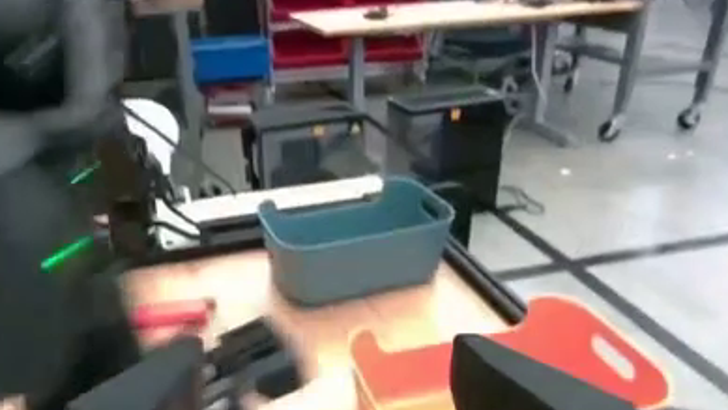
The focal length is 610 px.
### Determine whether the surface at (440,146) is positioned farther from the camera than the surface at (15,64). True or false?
true

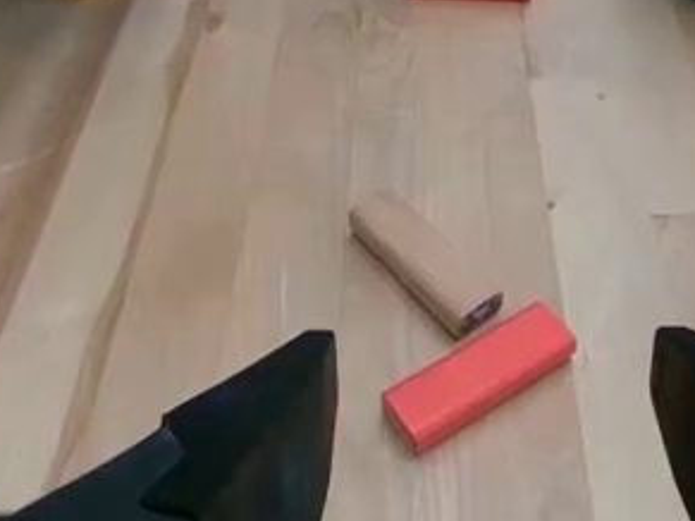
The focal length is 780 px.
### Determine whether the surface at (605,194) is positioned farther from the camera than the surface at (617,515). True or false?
true

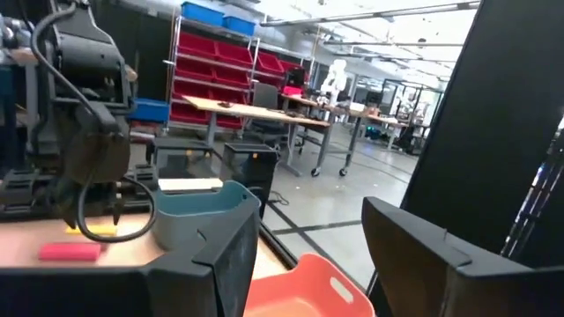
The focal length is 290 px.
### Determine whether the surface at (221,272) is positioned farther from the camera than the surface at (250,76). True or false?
false

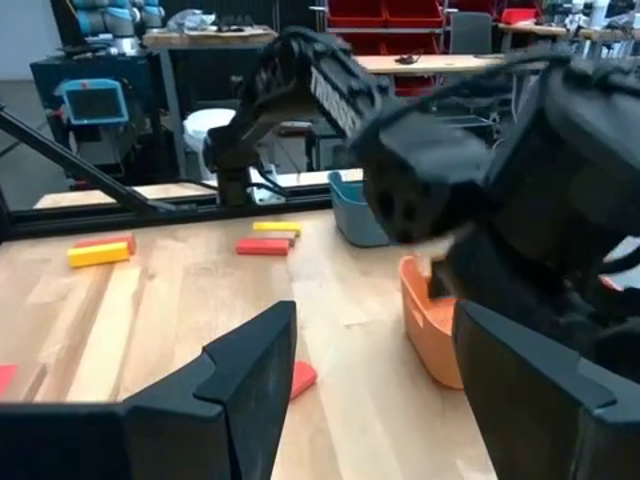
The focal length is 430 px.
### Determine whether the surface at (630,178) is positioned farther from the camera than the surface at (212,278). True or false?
false

